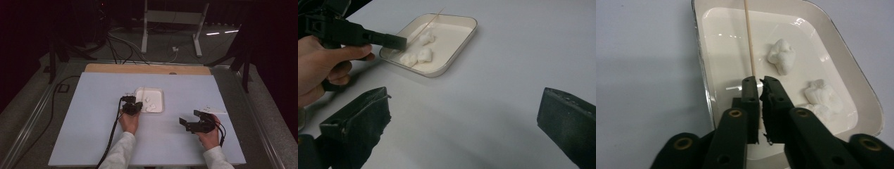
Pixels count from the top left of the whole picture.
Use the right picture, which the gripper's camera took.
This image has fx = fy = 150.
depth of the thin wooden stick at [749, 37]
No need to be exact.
About 14 centimetres.
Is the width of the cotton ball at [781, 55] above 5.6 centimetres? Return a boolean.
false
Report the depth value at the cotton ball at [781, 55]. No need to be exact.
It's about 13 centimetres away.
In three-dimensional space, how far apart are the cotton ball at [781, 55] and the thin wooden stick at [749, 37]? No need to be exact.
About 4 centimetres, straight-line.
